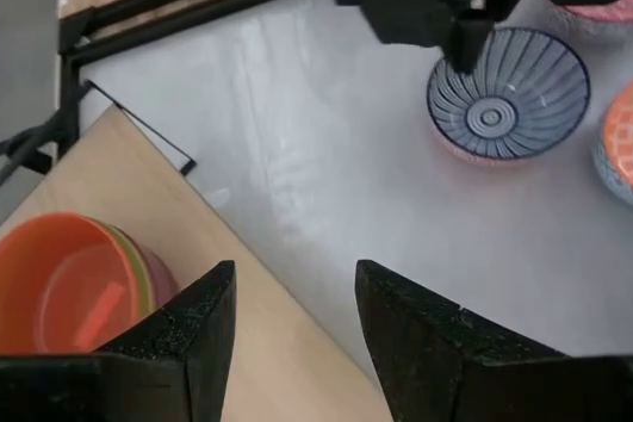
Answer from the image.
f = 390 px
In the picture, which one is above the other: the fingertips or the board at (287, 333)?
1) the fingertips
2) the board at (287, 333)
1
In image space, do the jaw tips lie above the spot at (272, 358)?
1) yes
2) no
1
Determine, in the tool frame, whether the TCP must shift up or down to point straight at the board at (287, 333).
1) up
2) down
2
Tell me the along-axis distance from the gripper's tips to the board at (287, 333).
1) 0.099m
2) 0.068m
1
